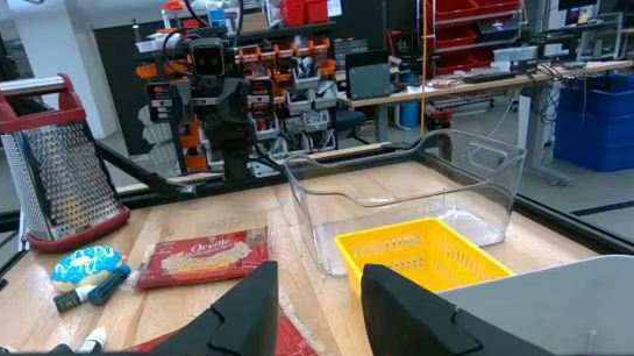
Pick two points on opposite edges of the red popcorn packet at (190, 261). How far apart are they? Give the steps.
Real size ≈ 16.1 cm
Edge pixels: (145, 268), (267, 250)
Apparent size = sqrt((267 - 145)^2 + (268 - 250)^2) = 123 px
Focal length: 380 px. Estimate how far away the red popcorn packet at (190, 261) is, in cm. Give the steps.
Distance = focal length * real size / apparent size = 380 * 16.1 / 123 = 49.7 cm
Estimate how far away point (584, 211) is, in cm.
217.4
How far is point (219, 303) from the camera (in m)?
0.08
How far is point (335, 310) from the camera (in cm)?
37.2
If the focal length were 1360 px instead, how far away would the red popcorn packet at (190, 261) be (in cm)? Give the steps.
Distance = focal length * real size / apparent size = 1360 * 16.1 / 123 = 178.0 cm
